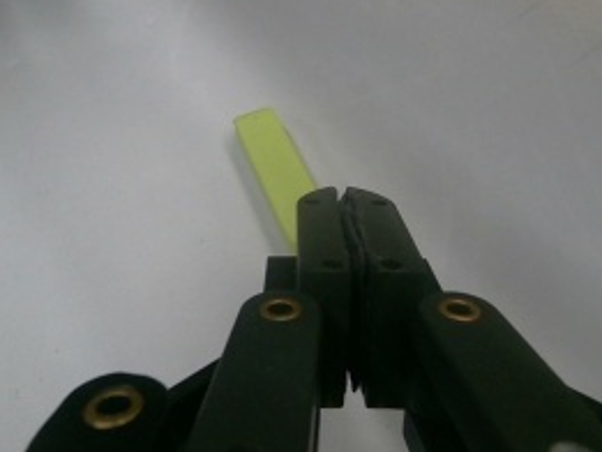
Q: Looking at this photo, what's the depth of the point at (5,229)? [cm] Leave out the unit.
A: 15.0
Q: How much deeper does the point at (197,116) sit in the image than the point at (600,317)? [cm] Leave out the unit.
A: 4.4
Q: Say how far the point at (206,208) is from the point at (197,116). [cm] Leave out the unit.
A: 3.9
